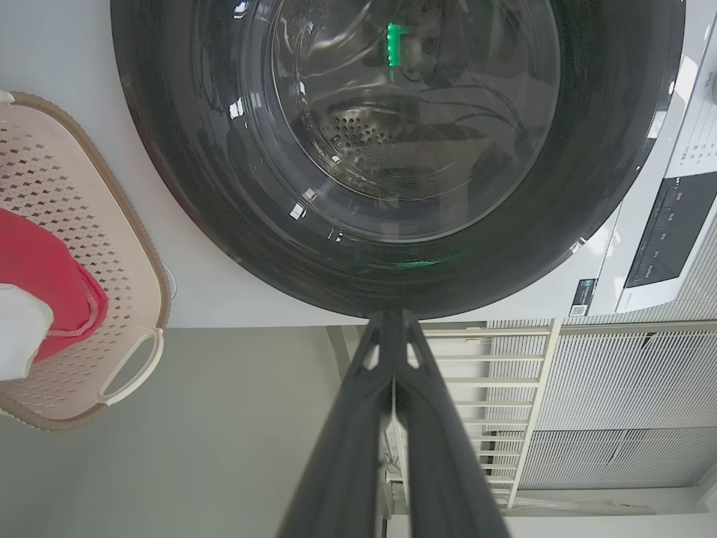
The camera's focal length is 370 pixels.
Depth estimate for pixel column 470, row 178, please.
39.4 cm
Which has the larger distance to the camera, pixel column 87, row 231 or pixel column 281, row 85?
Pixel column 87, row 231
What depth does the camera see pixel column 408, row 267 at?
41.7 cm
